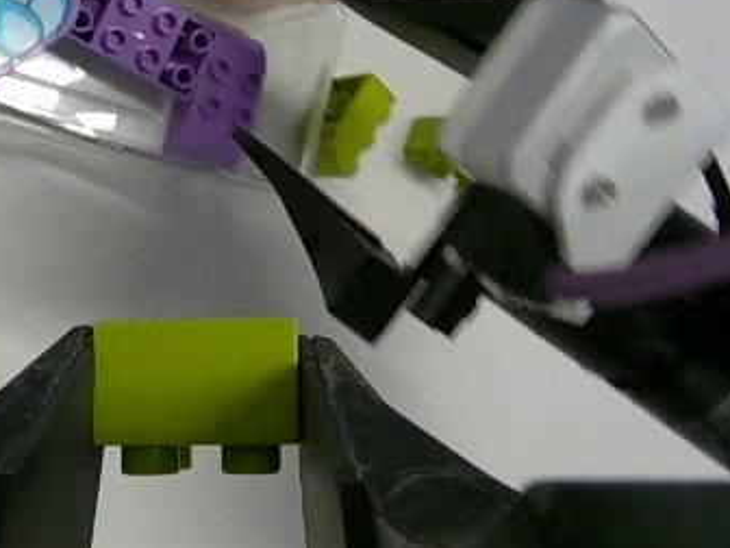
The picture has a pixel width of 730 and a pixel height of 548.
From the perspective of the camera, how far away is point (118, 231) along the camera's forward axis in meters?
0.359

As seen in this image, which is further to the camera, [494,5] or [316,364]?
[494,5]

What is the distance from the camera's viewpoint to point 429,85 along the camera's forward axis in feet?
1.521

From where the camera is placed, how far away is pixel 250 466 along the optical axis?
0.458 ft

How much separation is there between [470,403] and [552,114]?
353mm

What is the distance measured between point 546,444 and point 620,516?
0.536 metres

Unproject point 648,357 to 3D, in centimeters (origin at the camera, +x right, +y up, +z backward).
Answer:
(8.0, -2.4, -25.9)

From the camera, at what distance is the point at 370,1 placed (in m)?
0.301

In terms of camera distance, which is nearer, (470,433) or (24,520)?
(24,520)

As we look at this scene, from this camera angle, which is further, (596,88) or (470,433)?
(470,433)

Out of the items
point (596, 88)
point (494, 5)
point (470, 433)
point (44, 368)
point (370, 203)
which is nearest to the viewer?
point (44, 368)

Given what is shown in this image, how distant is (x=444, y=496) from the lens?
0.263 feet

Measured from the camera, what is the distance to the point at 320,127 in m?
0.403

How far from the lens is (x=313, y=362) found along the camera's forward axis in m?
0.126

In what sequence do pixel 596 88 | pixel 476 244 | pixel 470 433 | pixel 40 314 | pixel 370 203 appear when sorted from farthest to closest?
pixel 470 433 → pixel 370 203 → pixel 40 314 → pixel 476 244 → pixel 596 88

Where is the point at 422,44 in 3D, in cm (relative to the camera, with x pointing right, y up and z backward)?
(2.0, 8.1, -30.7)

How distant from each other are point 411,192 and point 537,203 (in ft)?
0.934

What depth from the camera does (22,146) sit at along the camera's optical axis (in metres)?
0.329

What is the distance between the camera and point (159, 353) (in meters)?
0.133

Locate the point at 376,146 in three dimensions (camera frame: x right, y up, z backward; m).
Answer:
(0.005, 0.066, -0.445)

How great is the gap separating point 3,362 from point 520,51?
249 millimetres

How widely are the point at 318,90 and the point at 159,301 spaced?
12.9 centimetres
